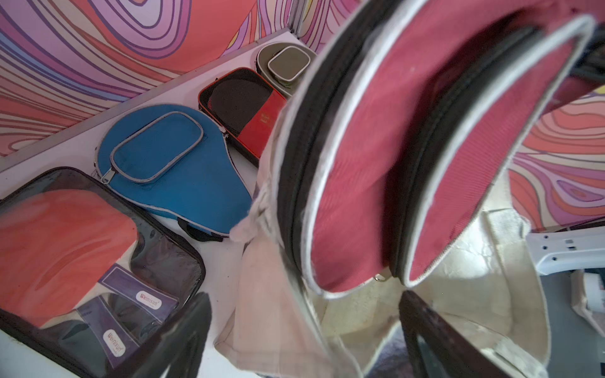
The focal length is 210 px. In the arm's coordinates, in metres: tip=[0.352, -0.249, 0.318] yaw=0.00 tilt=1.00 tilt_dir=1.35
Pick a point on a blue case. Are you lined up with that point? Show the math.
Blue case: at (164, 163)
Where the gripper would land, going straight down: (245, 306)
Offset right in the image ≈ -0.164 m
Offset up in the image ≈ 0.206 m
Image right, in the arm's axes = (cos(yaw), sin(yaw)) = (cos(0.00), sin(0.00)) = (1.000, 0.000)
Image up, in the arm's axes = (-sin(yaw), cos(yaw)) = (0.000, 1.000)
Move = offset right · image right + offset up · image up = -0.164 · (1.000, 0.000) + 0.206 · (0.000, 1.000) = (-0.164, 0.206) m
New position = tip + move = (0.352, -0.249) + (-0.164, 0.206) = (0.188, -0.043) m
Distance to move = √((-0.164)² + 0.206²) = 0.263 m
Lined up (within 0.02 m)? 0.263 ≥ 0.02, so no
